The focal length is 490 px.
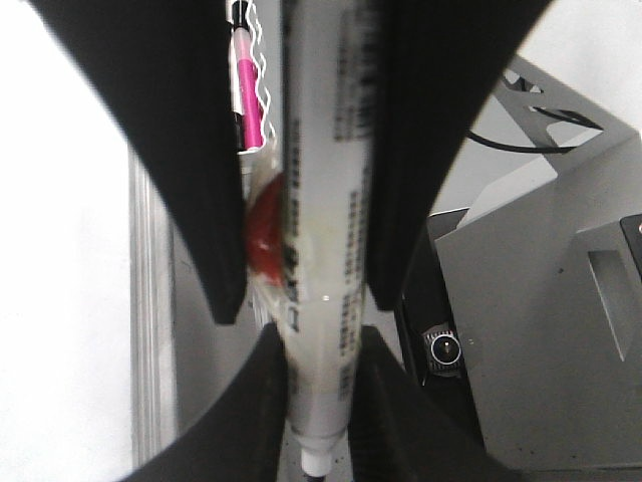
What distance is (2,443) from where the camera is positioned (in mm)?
177

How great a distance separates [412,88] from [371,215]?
2.5 centimetres

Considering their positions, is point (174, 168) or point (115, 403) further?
point (115, 403)

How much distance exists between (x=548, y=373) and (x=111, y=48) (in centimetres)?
64.9

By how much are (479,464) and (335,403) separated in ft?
0.129

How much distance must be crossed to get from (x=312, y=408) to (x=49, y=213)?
6.39 inches

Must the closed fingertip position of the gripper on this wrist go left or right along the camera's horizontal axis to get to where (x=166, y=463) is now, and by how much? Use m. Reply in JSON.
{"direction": "left", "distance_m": 0.019}

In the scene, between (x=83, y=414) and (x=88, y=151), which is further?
(x=88, y=151)

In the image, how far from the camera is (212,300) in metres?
0.100

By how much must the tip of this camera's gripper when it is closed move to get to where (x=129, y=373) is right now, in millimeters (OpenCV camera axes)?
(-81, 31, 94)

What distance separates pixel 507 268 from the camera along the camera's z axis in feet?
2.114

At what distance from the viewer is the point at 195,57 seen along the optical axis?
6.8 centimetres

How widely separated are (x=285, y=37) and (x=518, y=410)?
29.31 inches

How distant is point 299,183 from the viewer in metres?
0.076

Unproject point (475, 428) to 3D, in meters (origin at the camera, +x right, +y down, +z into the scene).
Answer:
(0.253, 0.339, 0.817)

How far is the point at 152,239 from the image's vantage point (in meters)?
0.227

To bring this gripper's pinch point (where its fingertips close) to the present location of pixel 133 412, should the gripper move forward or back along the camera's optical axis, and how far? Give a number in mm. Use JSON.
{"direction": "forward", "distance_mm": 90}

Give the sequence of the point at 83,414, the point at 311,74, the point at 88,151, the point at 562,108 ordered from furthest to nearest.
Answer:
the point at 562,108 → the point at 88,151 → the point at 83,414 → the point at 311,74

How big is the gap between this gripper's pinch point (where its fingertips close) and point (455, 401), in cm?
82.2

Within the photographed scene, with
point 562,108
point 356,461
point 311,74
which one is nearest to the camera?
point 311,74

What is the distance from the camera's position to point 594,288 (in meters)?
0.495

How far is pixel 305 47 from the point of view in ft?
0.215

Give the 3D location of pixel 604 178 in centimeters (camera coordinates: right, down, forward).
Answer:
(26.2, -4.0, 46.3)

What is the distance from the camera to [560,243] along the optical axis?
53.4 centimetres

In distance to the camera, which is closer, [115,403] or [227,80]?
[227,80]

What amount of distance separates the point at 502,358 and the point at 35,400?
0.649 meters

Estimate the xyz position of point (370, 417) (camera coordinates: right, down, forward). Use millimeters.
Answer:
(8, 33, 84)
